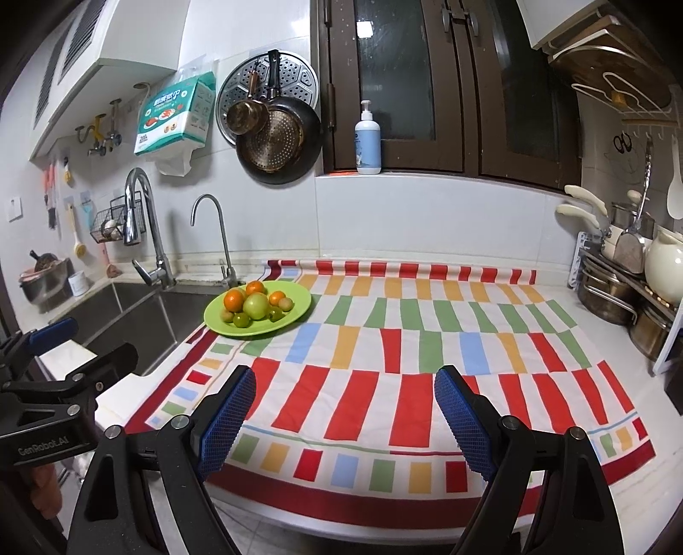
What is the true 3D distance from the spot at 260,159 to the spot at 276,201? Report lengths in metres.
0.122 meters
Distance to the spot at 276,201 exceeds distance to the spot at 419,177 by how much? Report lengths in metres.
0.086 meters
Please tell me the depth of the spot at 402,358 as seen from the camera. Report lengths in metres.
0.375 meters
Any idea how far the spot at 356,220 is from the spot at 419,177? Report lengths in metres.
0.187 meters
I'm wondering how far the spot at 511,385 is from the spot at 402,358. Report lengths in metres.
0.169 meters
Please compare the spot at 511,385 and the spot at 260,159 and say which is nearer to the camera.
The spot at 511,385
